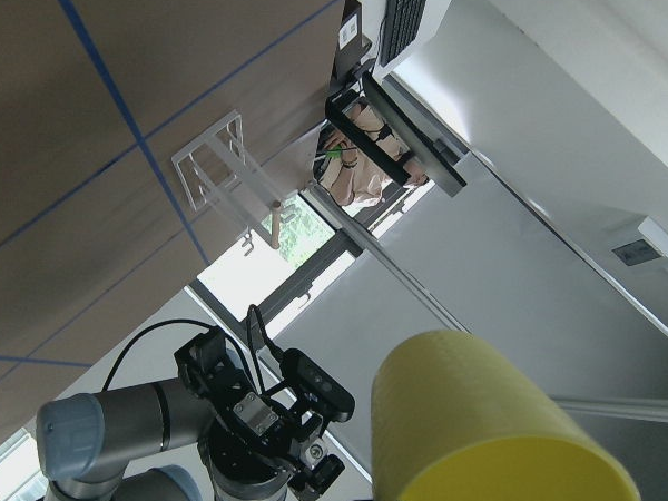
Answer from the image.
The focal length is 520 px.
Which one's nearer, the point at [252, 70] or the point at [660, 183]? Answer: The point at [252, 70].
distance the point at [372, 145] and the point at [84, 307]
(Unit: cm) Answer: Roughly 77 centimetres.
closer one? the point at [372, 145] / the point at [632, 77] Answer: The point at [372, 145].
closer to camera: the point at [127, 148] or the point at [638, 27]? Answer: The point at [127, 148].
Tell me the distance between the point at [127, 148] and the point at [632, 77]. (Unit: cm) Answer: Roughly 203 centimetres.
